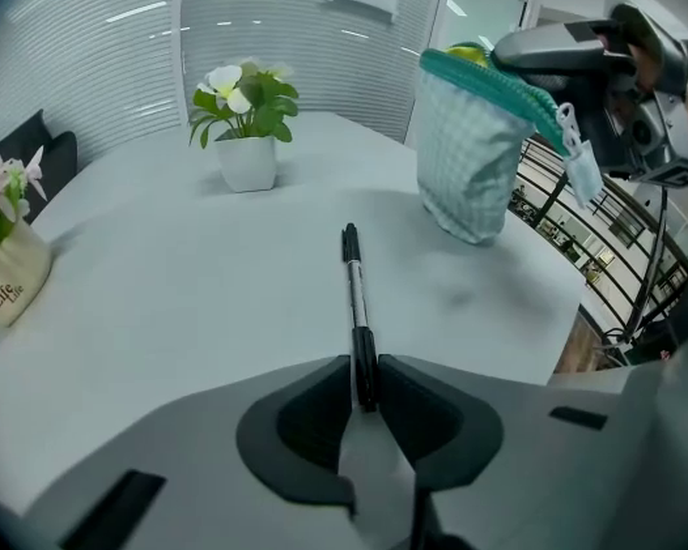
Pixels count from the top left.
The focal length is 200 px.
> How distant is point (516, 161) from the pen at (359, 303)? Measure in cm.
15.4 centimeters
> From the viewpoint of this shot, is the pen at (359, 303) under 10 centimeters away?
no
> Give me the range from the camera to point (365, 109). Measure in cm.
77.7 centimeters
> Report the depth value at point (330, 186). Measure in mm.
246 millimeters
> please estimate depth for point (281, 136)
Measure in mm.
177 millimeters
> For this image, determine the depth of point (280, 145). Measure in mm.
344 millimeters
